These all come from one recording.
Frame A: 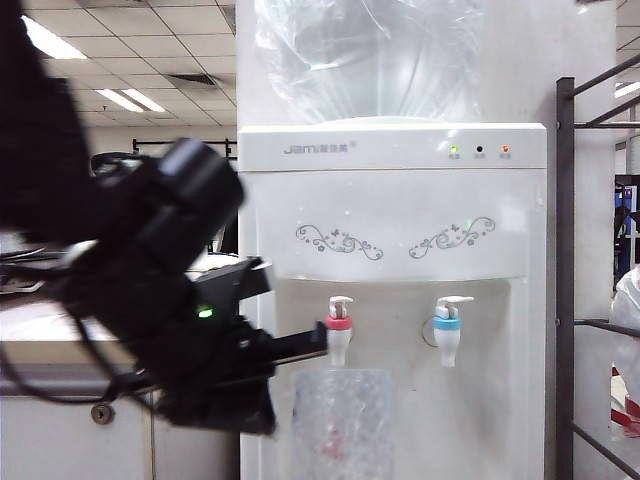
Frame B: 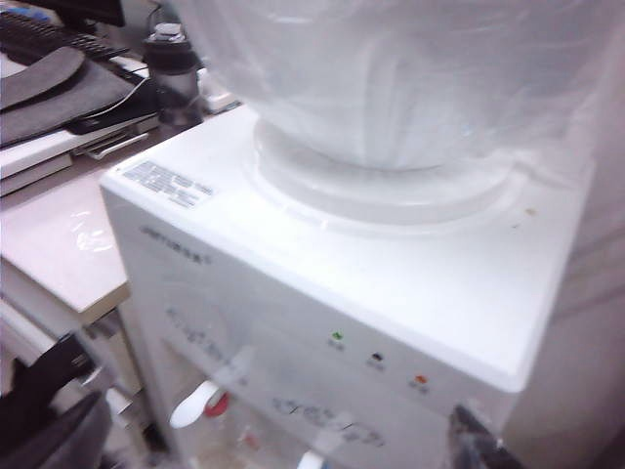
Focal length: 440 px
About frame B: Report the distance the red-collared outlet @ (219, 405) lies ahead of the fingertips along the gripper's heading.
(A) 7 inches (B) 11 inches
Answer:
A
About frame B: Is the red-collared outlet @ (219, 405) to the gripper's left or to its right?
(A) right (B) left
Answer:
B
